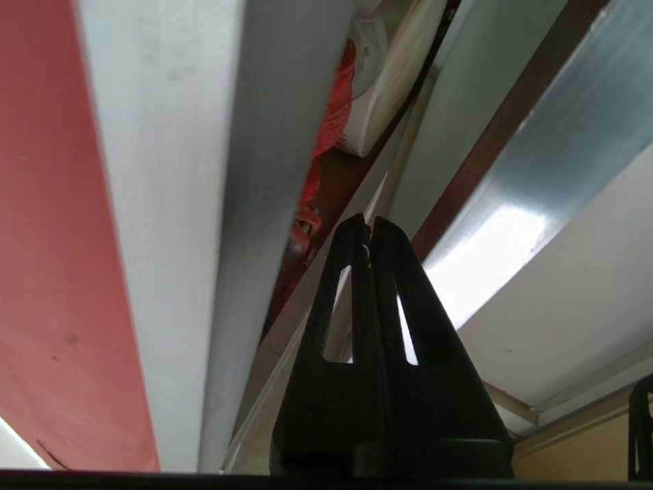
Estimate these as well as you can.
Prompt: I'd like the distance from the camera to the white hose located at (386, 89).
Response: Roughly 47.8 centimetres.

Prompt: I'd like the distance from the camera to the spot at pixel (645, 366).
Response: Roughly 89.6 centimetres.

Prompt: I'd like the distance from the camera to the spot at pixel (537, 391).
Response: Roughly 116.7 centimetres.

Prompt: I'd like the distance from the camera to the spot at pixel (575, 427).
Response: Roughly 102.9 centimetres.

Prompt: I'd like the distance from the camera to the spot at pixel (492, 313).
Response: Roughly 106.3 centimetres.

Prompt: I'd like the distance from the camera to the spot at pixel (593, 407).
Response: Roughly 100.6 centimetres.

